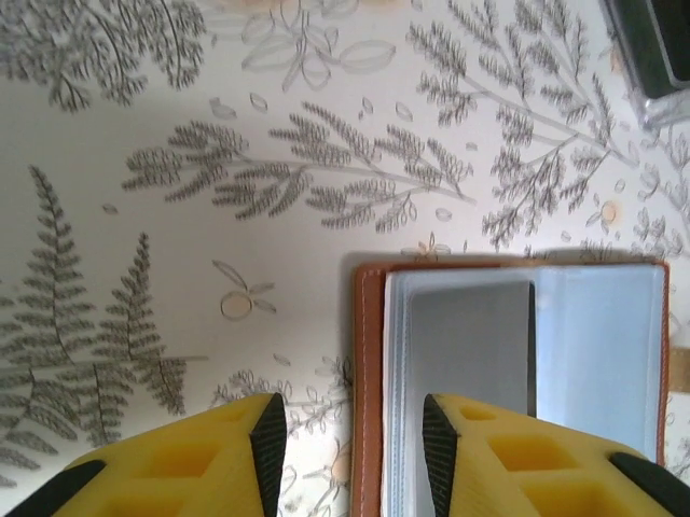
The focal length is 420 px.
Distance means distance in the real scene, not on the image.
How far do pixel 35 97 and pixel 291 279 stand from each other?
0.077 metres

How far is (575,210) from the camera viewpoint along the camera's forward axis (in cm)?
17.2

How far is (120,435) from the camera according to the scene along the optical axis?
10.9 cm

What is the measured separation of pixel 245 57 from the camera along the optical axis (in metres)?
0.118

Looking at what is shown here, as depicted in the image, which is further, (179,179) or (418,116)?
(418,116)

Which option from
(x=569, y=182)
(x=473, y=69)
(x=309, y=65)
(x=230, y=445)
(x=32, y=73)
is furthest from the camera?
(x=569, y=182)

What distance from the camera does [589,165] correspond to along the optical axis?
17.5 cm

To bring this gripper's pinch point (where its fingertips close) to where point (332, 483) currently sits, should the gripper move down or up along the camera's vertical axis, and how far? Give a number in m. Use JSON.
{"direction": "down", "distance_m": 0.037}

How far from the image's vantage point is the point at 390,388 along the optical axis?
13.4 cm

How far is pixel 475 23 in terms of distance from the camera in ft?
0.488

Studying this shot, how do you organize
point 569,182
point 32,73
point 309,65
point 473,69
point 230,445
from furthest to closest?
point 569,182 → point 473,69 → point 309,65 → point 32,73 → point 230,445

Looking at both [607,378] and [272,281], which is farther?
[607,378]

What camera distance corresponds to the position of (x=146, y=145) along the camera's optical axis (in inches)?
4.27

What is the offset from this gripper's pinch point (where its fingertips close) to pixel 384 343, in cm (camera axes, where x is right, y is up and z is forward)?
(0.9, 0.8, 3.8)

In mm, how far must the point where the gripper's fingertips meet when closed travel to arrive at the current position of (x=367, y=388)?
38

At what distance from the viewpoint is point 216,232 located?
0.116m

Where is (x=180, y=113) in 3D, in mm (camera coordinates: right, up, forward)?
(-45, 39, 112)

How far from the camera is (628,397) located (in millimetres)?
181

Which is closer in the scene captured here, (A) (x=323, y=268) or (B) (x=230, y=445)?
(B) (x=230, y=445)

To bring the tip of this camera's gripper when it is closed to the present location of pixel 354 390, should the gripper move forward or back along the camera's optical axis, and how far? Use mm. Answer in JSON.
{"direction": "forward", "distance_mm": 40}

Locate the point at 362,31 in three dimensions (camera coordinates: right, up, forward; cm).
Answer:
(0.4, 7.2, 13.2)

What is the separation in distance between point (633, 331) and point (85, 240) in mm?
206

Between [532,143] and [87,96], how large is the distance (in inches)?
5.81

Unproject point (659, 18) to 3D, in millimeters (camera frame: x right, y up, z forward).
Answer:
(123, 95, 165)

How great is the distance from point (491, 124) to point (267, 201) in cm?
8.8

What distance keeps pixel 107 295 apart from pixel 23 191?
0.031 m

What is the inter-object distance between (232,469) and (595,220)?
0.576ft
